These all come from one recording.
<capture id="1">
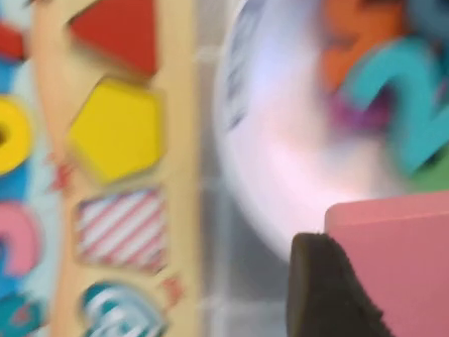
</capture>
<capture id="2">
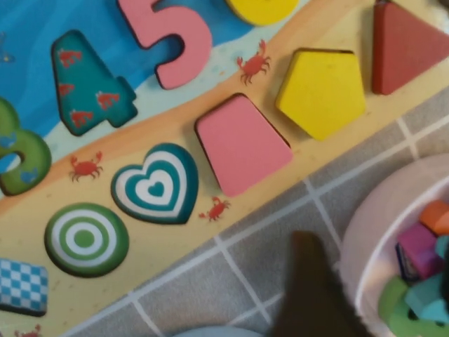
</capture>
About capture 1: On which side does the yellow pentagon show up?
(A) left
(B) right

A

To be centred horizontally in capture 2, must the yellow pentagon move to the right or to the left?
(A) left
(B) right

A

